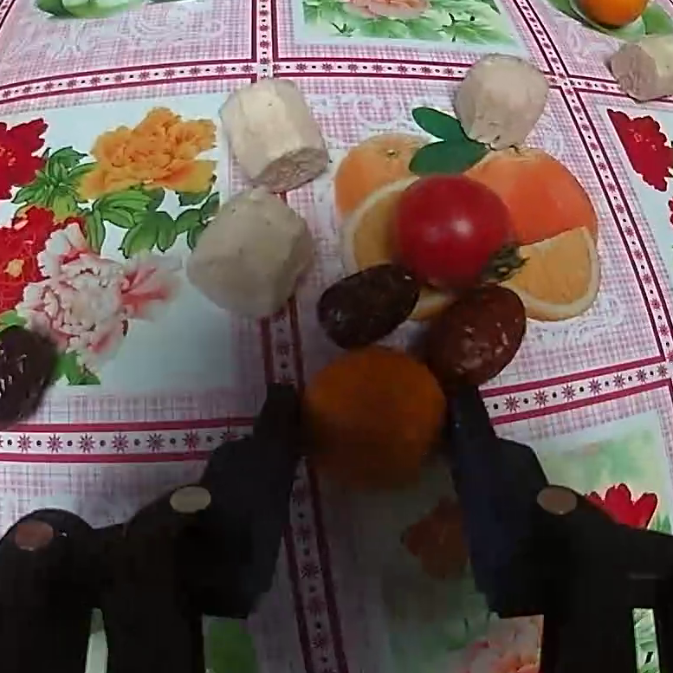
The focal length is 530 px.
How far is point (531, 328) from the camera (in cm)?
15.0
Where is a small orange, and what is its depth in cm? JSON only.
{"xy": [375, 416], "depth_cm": 10.8}
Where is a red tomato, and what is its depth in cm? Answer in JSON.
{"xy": [452, 232], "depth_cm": 12.8}
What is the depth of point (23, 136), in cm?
15.0
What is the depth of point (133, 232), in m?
0.142
